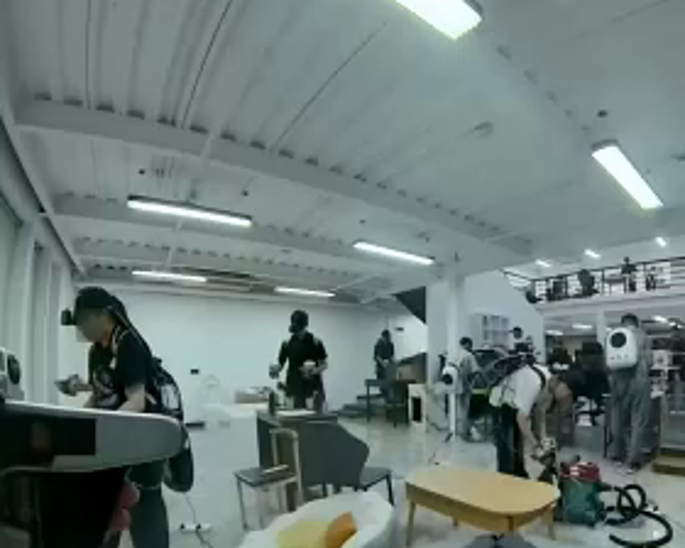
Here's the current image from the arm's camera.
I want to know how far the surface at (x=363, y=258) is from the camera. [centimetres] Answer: Looks like 555.5 cm.
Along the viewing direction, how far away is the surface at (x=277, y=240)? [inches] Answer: Around 203.1 in.
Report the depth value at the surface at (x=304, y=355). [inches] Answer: Somewhere near 142.7 in.
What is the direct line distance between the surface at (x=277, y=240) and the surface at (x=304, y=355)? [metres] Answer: Around 1.992 m, point to point.
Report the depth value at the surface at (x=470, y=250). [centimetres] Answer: About 521.1 cm from the camera.
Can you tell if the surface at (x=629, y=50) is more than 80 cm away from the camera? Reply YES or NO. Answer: YES
